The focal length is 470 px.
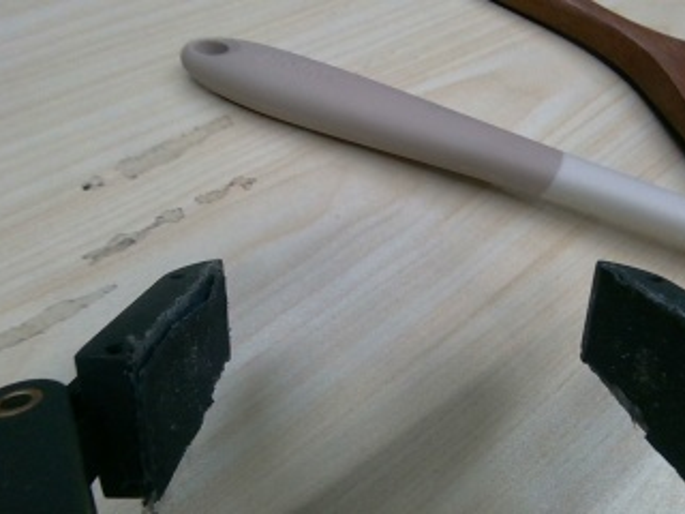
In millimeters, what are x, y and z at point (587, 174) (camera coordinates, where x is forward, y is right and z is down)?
(130, 71, -24)

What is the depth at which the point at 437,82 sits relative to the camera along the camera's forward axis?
0.560 ft

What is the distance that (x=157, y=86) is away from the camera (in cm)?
16.5

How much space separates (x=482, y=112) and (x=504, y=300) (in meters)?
0.074

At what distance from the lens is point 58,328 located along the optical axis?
0.398 feet

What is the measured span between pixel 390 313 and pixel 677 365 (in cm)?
6.8

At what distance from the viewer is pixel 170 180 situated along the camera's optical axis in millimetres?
145

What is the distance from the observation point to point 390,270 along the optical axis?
5.19 inches

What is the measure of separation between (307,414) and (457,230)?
2.70 inches

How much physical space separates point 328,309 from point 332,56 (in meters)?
0.103

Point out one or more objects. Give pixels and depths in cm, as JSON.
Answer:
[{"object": "table", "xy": [362, 300], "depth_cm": 12.7}]

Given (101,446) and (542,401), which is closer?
(101,446)

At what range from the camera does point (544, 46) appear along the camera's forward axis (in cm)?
18.4

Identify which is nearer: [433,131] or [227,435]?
[227,435]

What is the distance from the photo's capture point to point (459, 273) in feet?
0.434

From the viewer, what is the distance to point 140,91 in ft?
0.536

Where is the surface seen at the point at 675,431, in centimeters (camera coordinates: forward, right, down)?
(7.1, 5.3, 2.8)

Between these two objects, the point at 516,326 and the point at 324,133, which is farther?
the point at 324,133
